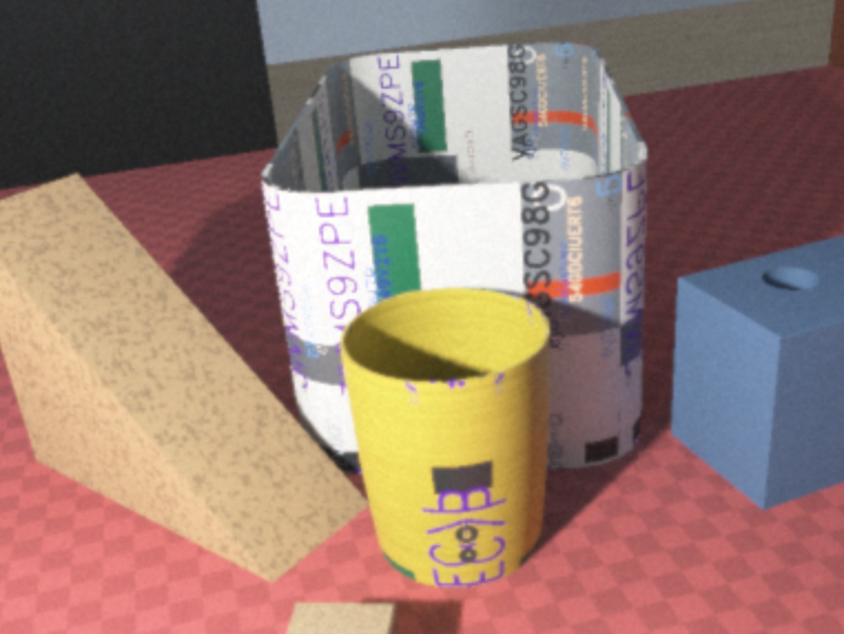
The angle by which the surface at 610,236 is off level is 90 degrees.
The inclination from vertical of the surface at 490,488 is 3 degrees.
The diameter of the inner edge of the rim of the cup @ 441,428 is 0.070 meters.
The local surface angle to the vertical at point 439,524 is 4 degrees.
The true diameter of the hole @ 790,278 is 0.022 meters.
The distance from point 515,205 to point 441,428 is 0.094 meters.
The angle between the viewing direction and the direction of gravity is 64 degrees.
